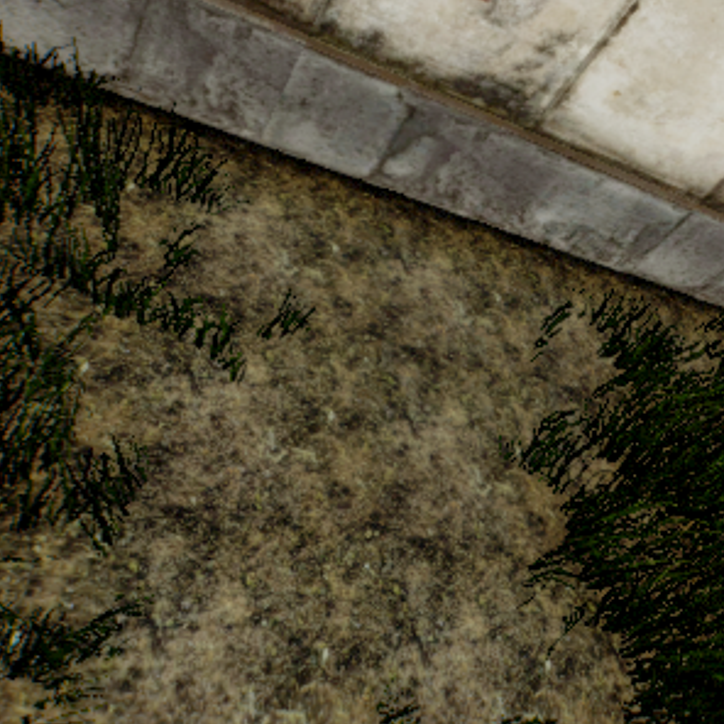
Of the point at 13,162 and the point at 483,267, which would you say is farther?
the point at 483,267

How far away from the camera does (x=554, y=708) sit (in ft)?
10.6

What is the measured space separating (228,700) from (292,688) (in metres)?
0.22

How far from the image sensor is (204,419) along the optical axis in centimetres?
331

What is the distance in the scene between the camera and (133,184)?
3797 mm

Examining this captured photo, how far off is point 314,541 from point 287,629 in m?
0.35

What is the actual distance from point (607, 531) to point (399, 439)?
1042 mm

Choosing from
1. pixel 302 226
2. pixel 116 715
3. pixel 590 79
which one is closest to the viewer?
pixel 116 715

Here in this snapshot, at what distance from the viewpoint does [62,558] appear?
2.84 metres

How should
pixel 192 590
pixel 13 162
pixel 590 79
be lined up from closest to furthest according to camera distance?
pixel 192 590, pixel 13 162, pixel 590 79

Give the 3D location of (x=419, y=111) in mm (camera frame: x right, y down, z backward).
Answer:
(301, -1259, -3844)

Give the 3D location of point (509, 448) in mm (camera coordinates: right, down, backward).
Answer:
(758, 429, -3886)

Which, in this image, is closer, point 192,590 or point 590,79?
point 192,590

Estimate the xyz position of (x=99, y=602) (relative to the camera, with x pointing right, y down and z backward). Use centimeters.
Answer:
(-83, 78, -281)

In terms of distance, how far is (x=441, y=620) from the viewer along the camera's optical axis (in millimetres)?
3255

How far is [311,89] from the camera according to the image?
376 cm

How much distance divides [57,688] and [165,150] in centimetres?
245

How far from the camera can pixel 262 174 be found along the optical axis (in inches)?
165

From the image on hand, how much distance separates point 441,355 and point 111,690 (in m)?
2.07

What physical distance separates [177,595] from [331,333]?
1387mm

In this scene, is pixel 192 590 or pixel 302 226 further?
pixel 302 226

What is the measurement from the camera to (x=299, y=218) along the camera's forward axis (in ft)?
13.5

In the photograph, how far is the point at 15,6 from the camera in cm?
347
